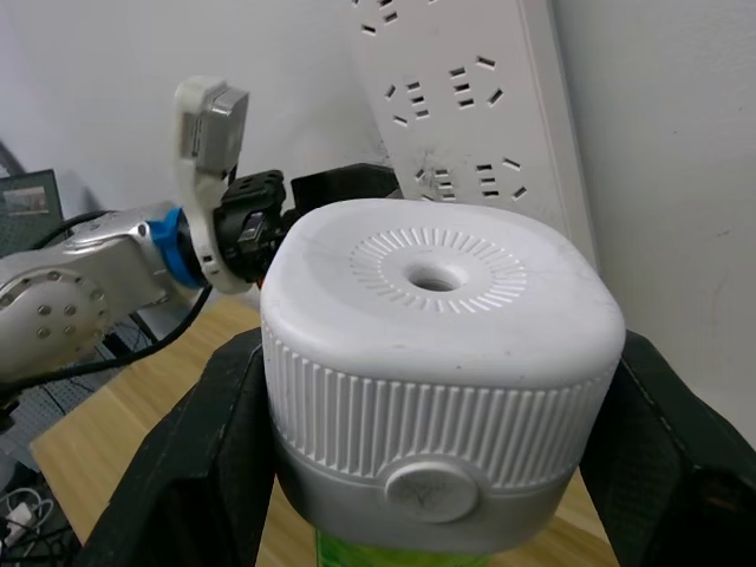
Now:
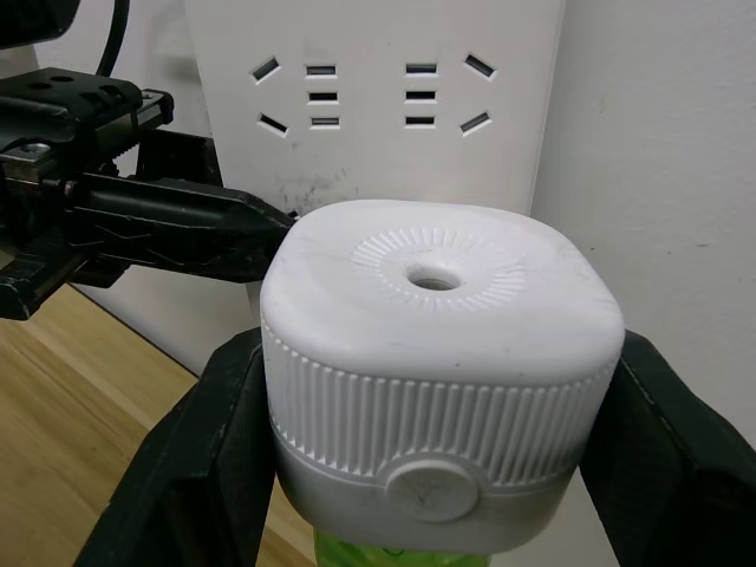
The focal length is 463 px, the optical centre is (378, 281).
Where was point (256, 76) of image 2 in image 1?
[388, 95]
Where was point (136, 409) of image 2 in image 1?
hidden
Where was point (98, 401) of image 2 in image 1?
hidden
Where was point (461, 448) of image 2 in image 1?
moved
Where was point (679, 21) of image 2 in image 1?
out of view
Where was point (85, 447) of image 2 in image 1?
hidden
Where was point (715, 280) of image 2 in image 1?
out of view
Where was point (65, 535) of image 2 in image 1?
hidden
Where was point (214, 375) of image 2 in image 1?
on the gripper
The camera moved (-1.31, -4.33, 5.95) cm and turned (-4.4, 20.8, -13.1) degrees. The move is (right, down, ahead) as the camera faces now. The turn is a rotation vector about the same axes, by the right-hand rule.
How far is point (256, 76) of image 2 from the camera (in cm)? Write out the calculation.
Match in image 1: (388, 95)
Lens distortion: small
With the camera's turn undone = (388, 95) rotated by (4.4, -20.8, 13.1) degrees = (264, 31)
Shift in y = 31 - 76 = -45 px
Pixels from centre = 31 - 281 = -250 px
Depth = (focal length × move down - pixels from centre × move ahead) / shift = (463 × (-4.33) - (-250) × 5.95) / (-45) = (-2004.79 - (-1487.5)) / (-45) = -517.29 / (-45) = 11.5 cm
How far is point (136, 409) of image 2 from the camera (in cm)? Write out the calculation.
Match in image 1: hidden, so can't triangulate
Estimated depth ≈ 35.4 cm
